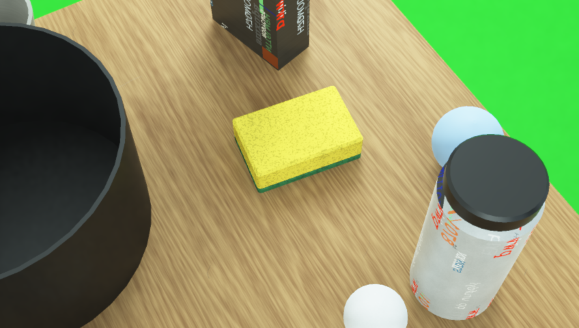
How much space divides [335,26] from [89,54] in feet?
0.797

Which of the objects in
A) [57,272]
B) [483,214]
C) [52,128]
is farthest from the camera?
[52,128]

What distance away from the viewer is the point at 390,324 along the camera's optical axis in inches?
19.32

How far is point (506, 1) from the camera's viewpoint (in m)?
1.633

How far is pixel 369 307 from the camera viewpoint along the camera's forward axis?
0.492 m

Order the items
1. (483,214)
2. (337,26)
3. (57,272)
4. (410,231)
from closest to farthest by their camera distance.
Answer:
1. (483,214)
2. (57,272)
3. (410,231)
4. (337,26)

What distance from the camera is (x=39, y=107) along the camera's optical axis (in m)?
0.604

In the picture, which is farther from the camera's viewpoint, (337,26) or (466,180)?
(337,26)

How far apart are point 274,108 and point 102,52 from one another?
0.571ft

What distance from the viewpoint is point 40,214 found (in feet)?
1.883

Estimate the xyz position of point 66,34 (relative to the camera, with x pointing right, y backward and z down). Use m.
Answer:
(-0.197, -0.671, -0.114)

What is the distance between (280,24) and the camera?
601 millimetres

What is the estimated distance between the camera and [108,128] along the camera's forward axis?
23.21 inches

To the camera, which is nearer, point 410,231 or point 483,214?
point 483,214

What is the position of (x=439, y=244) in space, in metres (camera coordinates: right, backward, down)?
(0.089, -0.454, 0.048)

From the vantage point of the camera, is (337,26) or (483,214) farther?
(337,26)

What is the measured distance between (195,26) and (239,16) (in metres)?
0.057

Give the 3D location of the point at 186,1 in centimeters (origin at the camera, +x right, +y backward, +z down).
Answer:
(-9.4, -69.0, -14.8)

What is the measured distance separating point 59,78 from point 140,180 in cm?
10.5

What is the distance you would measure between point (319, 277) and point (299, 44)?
207mm

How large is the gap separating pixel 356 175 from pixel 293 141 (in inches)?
2.28

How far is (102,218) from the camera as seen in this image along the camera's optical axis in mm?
464

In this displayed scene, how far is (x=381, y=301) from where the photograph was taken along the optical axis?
494 millimetres
